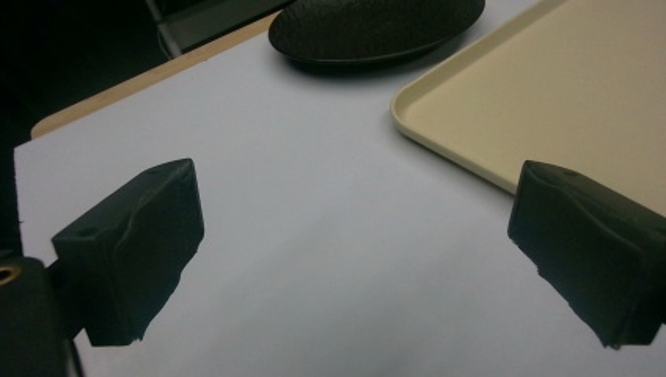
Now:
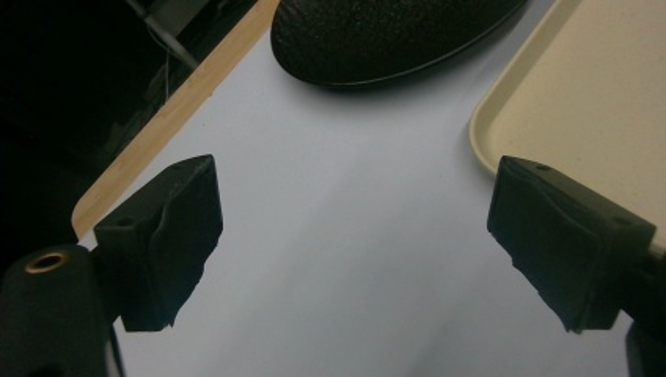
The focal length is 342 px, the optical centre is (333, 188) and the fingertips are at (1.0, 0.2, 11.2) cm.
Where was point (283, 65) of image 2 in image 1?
[275, 44]
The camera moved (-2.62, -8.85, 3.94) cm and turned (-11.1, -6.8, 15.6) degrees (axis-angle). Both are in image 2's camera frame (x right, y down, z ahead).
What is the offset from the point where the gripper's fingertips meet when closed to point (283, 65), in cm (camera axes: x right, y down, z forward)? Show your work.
In image 1: (275, 44)
Lens distortion: small
With the camera's turn undone = (275, 44) rotated by (11.1, 6.8, -15.6) degrees = (263, -19)
Disparity in y = -19 − 65 = -84 px
Pixels from centre = -19 − 188 = -207 px
Depth = (focal length × move down − pixels from centre × move ahead) / disparity = (342 × (-8.85) − (-207) × 3.94) / (-84) = (-3026.7 − (-815.58)) / (-84) = -2211.12 / (-84) = 26.3 cm
Right of the camera = (x − centre x) × depth / focal length = (283 − 333) × 26.3 / 342 = -3.8 cm
Down from the camera = (y − centre y) × depth / focal length = (65 − 188) × 26.3 / 342 = -9.5 cm
Offset = (right, down, depth) − fingertips = (-3.8, -9.5, 26.3) − (1.0, 0.2, 11.2) = (-4.8, -9.7, 15.1) cm
Would the fingertips close on that exact spot? no
